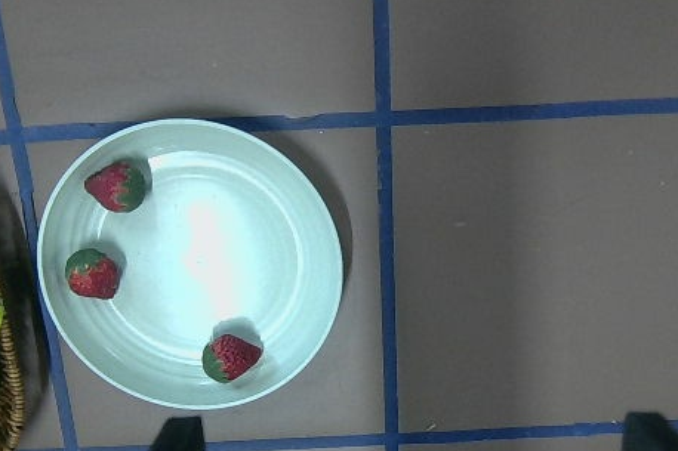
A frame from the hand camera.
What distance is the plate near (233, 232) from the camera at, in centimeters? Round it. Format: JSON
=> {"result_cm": 46}
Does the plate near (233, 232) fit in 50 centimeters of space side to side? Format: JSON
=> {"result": true}
